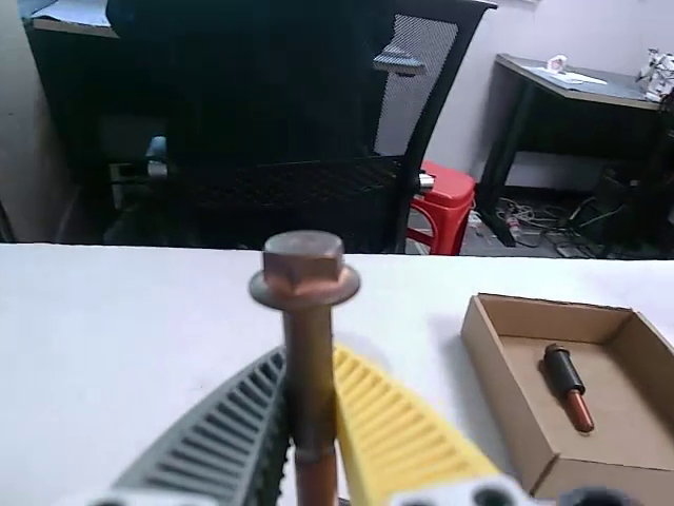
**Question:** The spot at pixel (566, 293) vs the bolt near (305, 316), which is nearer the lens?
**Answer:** The bolt near (305, 316).

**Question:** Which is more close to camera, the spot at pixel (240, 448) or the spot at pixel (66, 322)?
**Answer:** The spot at pixel (240, 448).

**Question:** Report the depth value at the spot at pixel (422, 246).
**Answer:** ~1.647 m.

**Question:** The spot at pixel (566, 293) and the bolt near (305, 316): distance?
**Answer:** ~0.481 m.

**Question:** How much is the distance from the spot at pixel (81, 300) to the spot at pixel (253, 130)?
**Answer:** ~0.433 m.

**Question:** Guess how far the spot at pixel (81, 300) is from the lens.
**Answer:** ~0.397 m.

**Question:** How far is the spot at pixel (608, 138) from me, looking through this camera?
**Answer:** ~2.227 m.

